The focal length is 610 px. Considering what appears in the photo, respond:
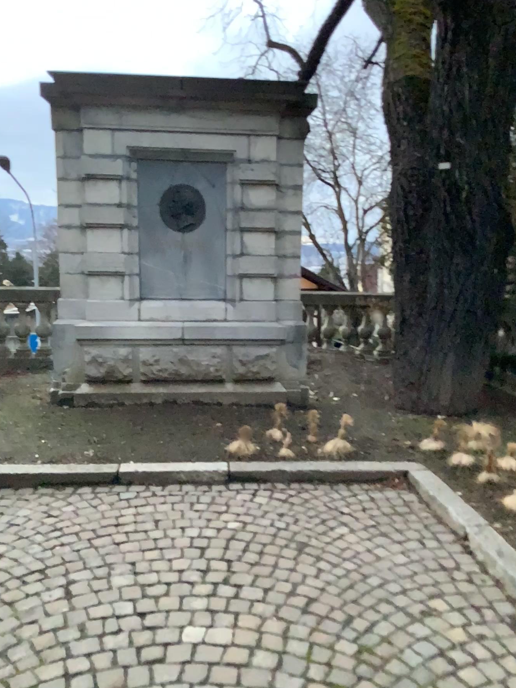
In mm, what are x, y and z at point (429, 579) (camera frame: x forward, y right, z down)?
(2922, 819, 1127)

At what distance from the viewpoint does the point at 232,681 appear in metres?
2.18

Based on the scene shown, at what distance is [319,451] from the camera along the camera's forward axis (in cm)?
442

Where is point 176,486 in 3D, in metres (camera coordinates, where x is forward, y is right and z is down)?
(3.94, -0.52, 0.92)

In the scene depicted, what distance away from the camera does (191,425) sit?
4.79 meters

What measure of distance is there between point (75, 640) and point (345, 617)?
1.09m

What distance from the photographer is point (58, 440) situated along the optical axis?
4425mm

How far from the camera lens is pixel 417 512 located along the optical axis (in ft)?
12.0

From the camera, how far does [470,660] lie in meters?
2.34

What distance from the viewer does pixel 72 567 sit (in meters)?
2.91

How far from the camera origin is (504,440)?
13.7ft

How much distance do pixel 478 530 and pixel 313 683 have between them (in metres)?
1.39

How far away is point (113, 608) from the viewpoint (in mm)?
2575

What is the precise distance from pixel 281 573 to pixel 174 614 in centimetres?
58

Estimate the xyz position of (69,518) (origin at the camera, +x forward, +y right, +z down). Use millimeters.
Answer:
(3444, -1056, 983)

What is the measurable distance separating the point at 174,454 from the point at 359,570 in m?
1.76

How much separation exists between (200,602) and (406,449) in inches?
88.2

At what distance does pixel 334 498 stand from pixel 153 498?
1113mm
